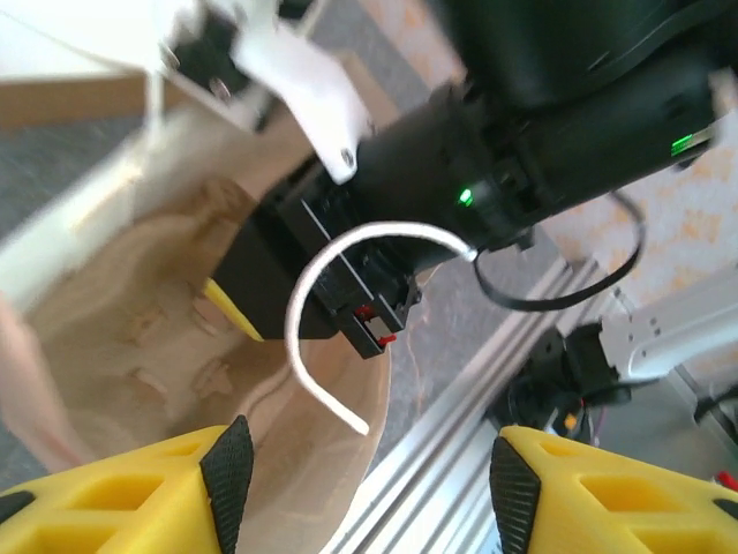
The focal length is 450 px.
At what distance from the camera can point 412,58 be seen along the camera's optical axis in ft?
2.75

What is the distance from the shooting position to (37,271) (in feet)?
0.50

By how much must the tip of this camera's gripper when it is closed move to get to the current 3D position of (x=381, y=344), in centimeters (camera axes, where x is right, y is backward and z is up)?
(0.5, -7.3, 1.0)

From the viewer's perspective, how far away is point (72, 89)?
40.9 centimetres

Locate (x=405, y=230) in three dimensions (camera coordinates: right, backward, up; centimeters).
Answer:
(1.4, -14.9, 1.6)

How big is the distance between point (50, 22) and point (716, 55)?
20.84 inches

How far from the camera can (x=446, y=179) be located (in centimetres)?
14.4

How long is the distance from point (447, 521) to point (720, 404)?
570 mm

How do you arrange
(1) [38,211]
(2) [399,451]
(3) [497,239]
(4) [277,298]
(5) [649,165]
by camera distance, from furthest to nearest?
(2) [399,451] → (1) [38,211] → (4) [277,298] → (3) [497,239] → (5) [649,165]

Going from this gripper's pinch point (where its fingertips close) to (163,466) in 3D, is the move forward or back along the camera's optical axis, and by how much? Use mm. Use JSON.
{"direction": "back", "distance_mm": 21}

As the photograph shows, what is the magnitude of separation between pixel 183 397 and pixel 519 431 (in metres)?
0.17

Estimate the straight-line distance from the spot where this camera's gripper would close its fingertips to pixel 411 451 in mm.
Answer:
398

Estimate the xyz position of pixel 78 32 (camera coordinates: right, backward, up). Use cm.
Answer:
(-27.6, -43.6, 23.8)

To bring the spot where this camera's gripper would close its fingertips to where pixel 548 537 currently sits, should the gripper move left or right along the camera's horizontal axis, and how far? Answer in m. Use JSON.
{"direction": "right", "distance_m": 0.026}

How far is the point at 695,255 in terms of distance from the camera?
686 mm

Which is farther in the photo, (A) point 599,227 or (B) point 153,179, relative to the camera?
(A) point 599,227

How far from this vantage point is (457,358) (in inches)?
21.51

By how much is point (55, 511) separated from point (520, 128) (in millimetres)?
134

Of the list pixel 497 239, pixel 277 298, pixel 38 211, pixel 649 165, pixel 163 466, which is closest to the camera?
pixel 163 466

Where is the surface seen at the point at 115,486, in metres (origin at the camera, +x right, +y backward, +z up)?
(-0.039, -0.071, -0.033)

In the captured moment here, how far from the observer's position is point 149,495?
71mm

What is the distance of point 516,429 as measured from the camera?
3.38 inches

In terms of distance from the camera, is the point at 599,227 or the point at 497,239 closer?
the point at 497,239

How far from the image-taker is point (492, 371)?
0.57m

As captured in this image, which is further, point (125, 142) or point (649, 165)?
point (125, 142)

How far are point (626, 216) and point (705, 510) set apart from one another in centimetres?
77.6

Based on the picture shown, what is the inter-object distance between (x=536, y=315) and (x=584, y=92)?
0.59 meters
